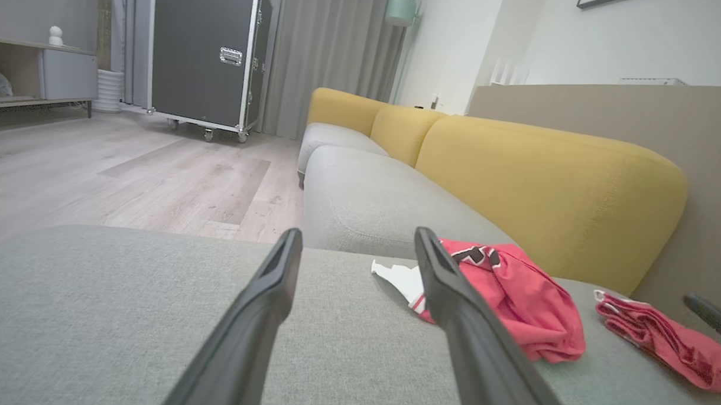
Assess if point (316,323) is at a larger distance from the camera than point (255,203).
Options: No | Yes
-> No
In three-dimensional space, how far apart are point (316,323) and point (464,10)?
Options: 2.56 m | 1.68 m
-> 2.56 m
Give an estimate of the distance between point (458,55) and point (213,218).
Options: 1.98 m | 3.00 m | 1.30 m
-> 1.98 m
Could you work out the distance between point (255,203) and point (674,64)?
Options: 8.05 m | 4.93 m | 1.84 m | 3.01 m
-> 1.84 m
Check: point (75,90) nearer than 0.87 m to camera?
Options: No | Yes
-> No
